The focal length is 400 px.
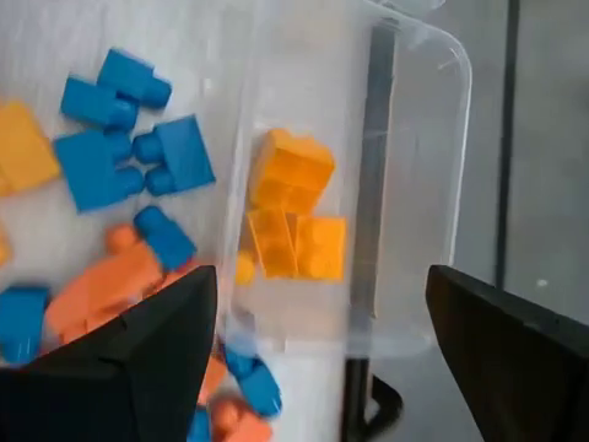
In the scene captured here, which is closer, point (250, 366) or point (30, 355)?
point (30, 355)

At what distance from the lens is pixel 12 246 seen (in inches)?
12.85

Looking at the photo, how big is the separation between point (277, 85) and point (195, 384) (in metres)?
0.381

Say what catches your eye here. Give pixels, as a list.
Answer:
- clear bin [408,184]

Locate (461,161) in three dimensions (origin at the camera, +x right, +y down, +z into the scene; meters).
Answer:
(0.136, -0.048, 0.327)

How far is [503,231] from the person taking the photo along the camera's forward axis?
1.773 m

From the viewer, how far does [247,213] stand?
0.373 meters

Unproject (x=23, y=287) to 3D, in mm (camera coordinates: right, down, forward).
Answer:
(-226, 56, 323)

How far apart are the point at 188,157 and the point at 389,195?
0.740ft

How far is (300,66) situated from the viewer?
1.421ft

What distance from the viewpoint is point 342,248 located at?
0.411m

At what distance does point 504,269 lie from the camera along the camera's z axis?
5.828 ft

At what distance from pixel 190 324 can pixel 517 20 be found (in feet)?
7.281

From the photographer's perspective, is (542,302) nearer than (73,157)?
No

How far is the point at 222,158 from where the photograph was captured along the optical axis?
399 millimetres

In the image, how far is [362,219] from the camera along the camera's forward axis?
1.511 ft

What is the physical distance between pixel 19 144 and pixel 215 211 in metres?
0.173

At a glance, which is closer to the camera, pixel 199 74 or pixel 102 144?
pixel 102 144
